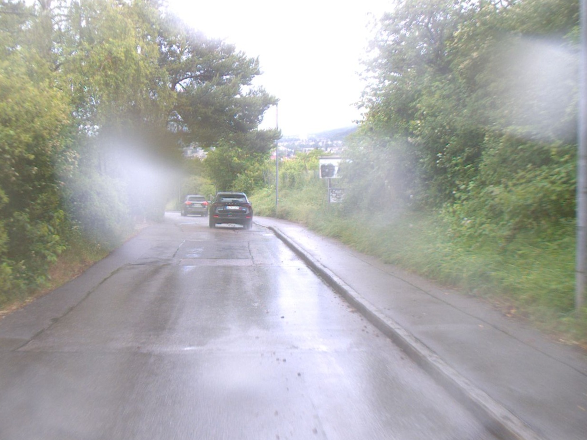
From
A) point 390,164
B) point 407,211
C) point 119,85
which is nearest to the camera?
point 119,85

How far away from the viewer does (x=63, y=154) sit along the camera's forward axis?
38.4ft

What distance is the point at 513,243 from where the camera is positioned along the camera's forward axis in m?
10.3

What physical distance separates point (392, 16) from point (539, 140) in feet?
26.1

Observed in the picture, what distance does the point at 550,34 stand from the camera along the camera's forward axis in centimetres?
1366

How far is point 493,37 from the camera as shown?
15.5 metres

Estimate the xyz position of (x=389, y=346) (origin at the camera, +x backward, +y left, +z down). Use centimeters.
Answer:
(-797, -97, 122)

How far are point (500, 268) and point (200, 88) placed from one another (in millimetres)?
28428

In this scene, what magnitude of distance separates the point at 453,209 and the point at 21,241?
25.7ft

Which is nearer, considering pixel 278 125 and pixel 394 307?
pixel 394 307

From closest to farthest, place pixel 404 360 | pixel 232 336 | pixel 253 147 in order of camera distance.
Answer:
pixel 404 360
pixel 232 336
pixel 253 147

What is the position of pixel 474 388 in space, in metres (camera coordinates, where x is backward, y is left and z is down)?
(-5.66, -1.29, 1.15)

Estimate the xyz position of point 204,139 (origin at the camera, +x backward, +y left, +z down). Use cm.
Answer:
(-3746, 433, -374)

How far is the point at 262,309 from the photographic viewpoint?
33.7ft

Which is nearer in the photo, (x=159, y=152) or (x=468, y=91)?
(x=468, y=91)

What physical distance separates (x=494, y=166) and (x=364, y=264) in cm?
307

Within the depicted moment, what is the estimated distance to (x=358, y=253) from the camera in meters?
17.3

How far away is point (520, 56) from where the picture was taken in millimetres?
14160

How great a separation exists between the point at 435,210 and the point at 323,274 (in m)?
3.20

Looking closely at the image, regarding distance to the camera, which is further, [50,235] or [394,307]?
[50,235]

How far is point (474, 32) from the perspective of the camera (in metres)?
15.8

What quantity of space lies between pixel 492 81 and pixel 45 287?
368 inches

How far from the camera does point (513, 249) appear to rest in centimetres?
1028
